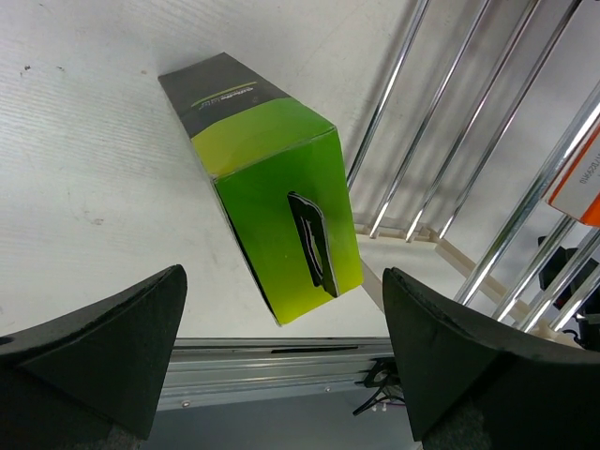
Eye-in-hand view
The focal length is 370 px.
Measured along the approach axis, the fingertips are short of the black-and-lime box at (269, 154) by 3.2 cm.
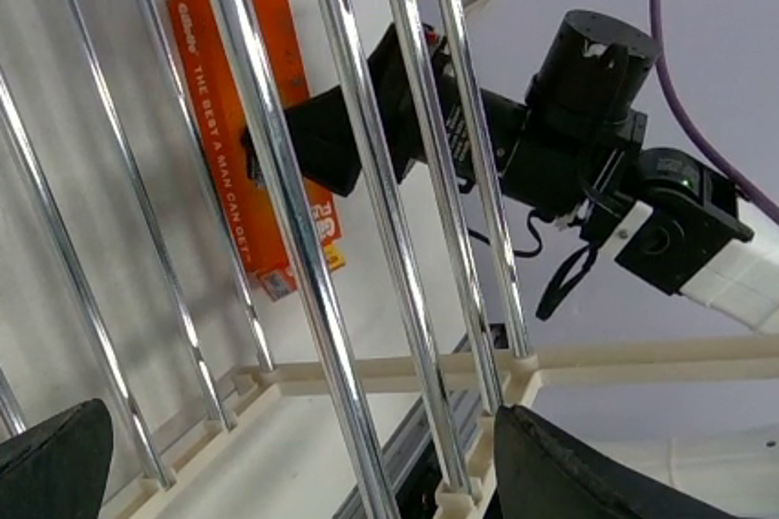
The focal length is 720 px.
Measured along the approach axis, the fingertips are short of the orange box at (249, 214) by 25.6 cm.
